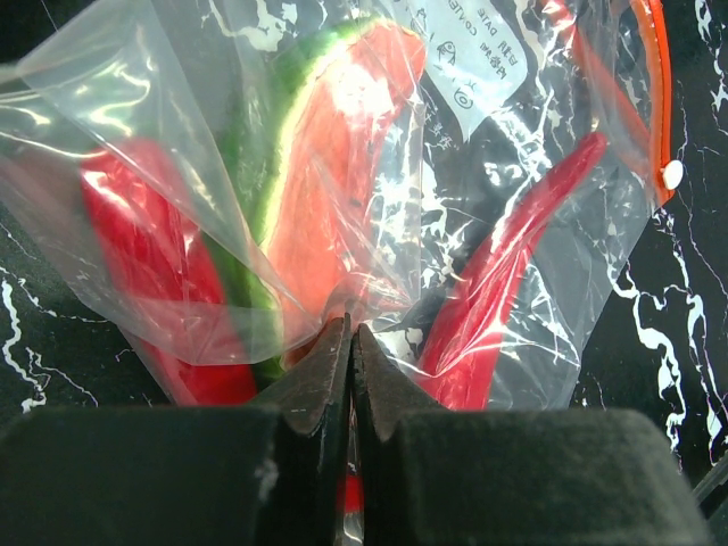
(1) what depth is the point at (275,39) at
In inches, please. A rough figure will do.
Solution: The depth is 6 inches.
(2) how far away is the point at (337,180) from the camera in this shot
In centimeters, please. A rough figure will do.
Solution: That's 16 centimeters.
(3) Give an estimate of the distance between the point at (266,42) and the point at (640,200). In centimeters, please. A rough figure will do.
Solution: It comes to 22 centimeters.
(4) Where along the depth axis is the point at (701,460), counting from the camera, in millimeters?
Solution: Looks like 274 millimeters.
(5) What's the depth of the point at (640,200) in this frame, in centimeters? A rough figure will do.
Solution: Approximately 25 centimeters.
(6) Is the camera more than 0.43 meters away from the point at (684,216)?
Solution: no
